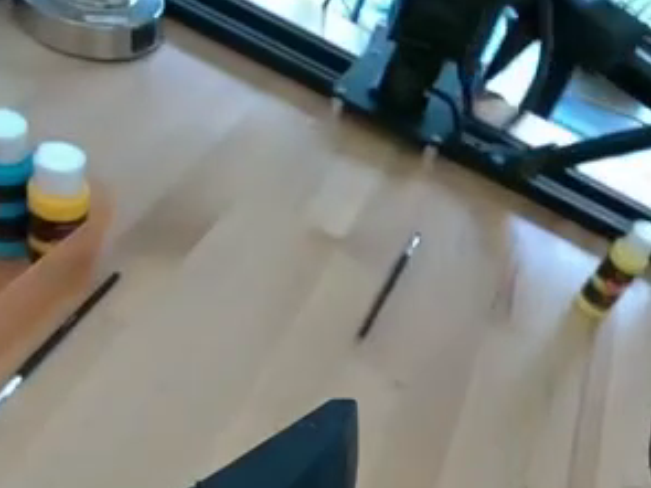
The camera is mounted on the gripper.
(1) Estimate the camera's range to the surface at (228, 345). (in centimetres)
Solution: Roughly 51 centimetres.
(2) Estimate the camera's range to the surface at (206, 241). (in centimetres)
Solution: Roughly 58 centimetres.
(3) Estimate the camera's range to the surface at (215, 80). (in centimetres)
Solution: Roughly 73 centimetres.
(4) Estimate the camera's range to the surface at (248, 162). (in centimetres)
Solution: Roughly 66 centimetres.
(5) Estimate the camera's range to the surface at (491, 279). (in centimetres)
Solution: Roughly 64 centimetres.
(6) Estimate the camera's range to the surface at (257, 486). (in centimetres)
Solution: Roughly 8 centimetres.
